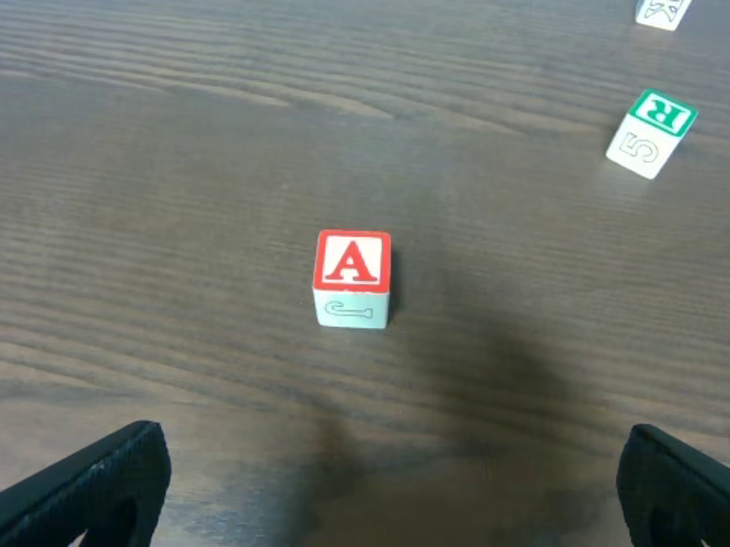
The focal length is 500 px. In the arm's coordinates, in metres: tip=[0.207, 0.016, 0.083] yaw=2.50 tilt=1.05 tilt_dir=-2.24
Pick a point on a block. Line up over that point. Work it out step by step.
Block: pixel (350, 281)
Spot straight below the gripper: (373, 521)
Gap right in the picture ≈ -0.011 m
Gap up in the picture ≈ 0.080 m
Picture right, in the arm's axes = (cos(yaw), sin(yaw)) = (cos(2.50), sin(2.50)) = (-0.801, 0.598)
Picture up, in the arm's axes = (-sin(yaw), cos(yaw)) = (-0.598, -0.801)
Move = gap right · picture right + gap up · picture up = -0.011 · (-0.801, 0.598) + 0.080 · (-0.598, -0.801) = (-0.039, -0.071) m
Target = tip + move = (0.207, 0.016) + (-0.039, -0.071) = (0.168, -0.055) m
Length of the move = √((-0.039)² + (-0.071)²) = 0.081 m
Lined up before moving (within 0.02 m)? 0.081 ≥ 0.02, so no
